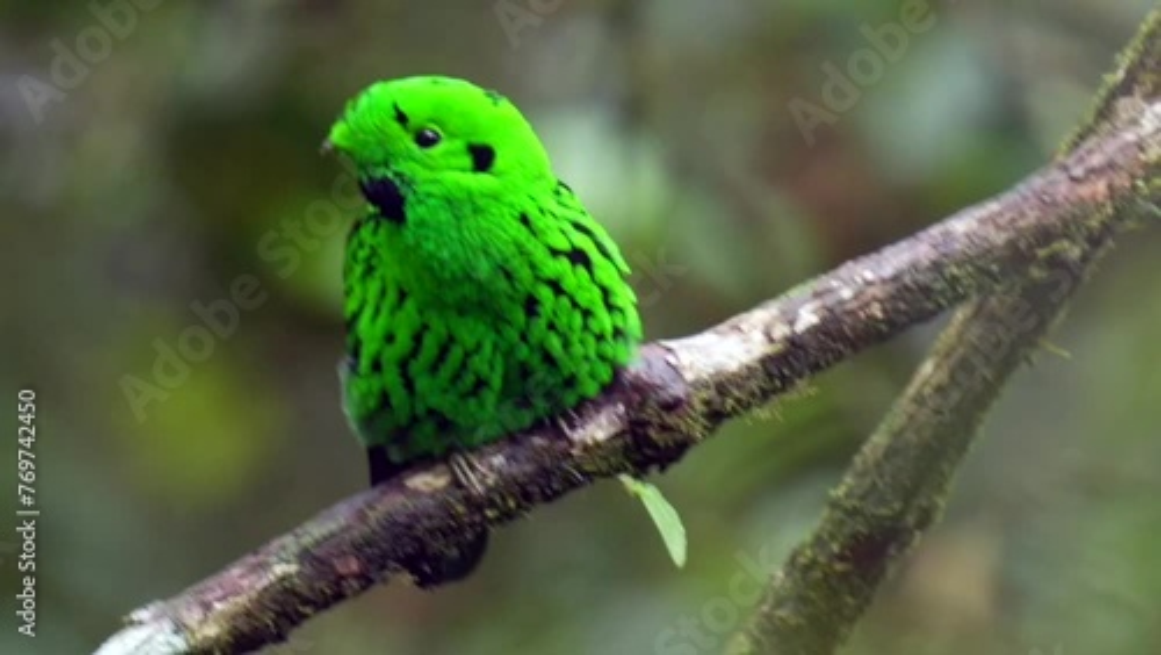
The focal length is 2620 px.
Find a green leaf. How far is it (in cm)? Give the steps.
Position in the image: (660, 516)
Edge pixels: (630, 477), (683, 565)
Size in the image = √((683 − 630)² + (565 − 477)²) = 103 px
Physical size ≈ 3.8 cm
Distance = focal length × physical size / size in the image = 2620 × 3.8 / 103 = 96.7 cm
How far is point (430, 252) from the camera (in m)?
0.897
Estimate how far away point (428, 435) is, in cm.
92.2
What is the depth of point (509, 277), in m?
0.902
